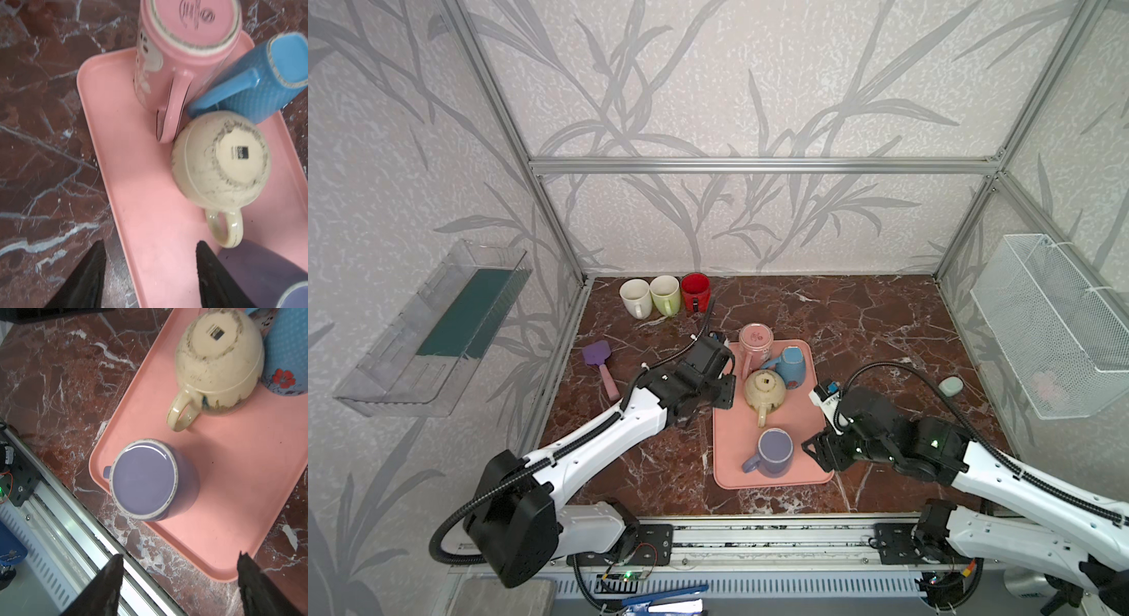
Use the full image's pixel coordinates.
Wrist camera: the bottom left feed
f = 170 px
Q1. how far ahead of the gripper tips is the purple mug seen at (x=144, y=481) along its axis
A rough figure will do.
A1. 3 in

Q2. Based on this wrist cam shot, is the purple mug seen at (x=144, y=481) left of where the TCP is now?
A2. Yes

